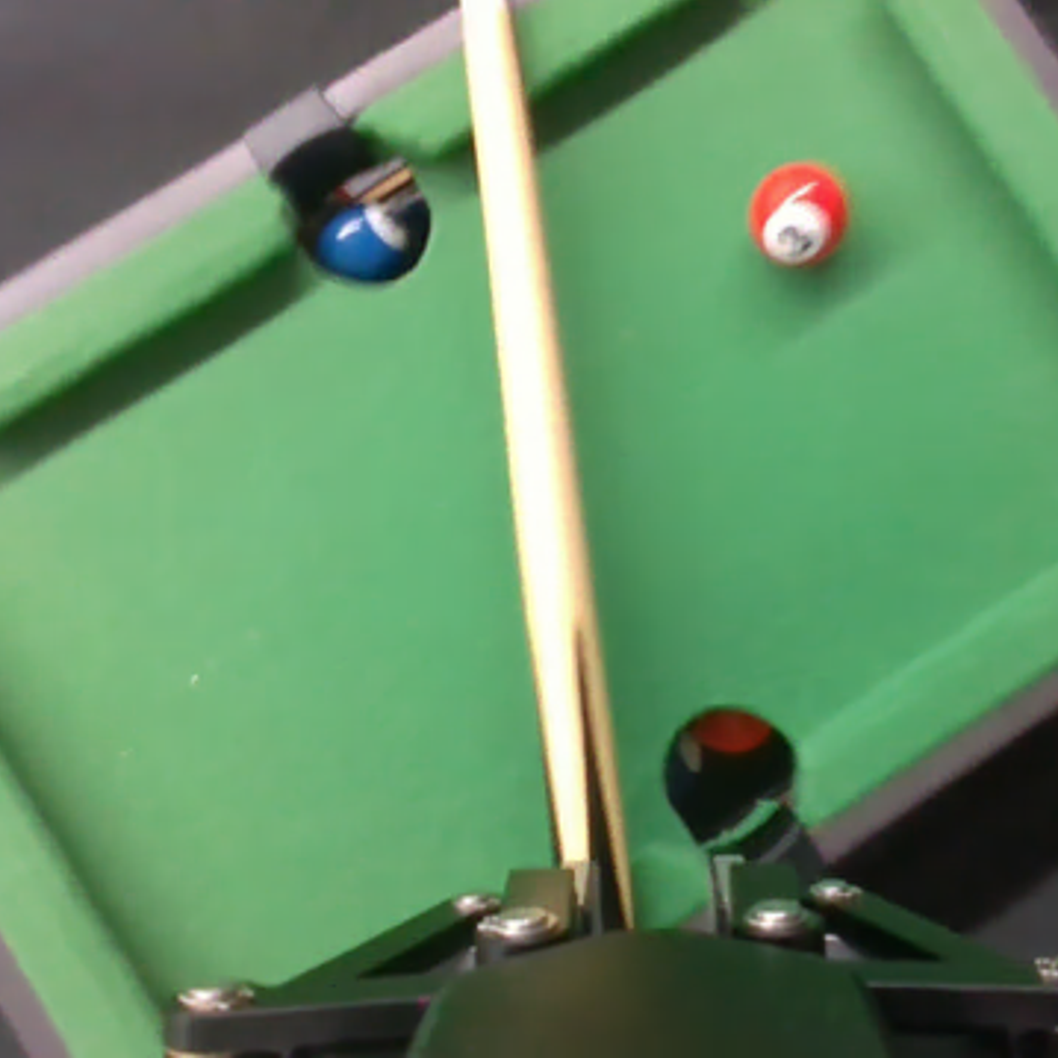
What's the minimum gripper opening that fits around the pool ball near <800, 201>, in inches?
about 0.9 inches

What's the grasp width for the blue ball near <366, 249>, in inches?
about 1.0 inches

